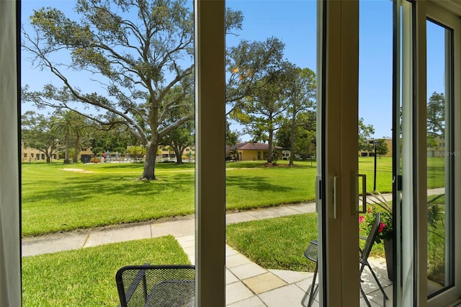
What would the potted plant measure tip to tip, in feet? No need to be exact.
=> I'd put the potted plant at 3 feet.
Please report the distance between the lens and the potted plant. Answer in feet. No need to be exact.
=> Looks like 10 feet.
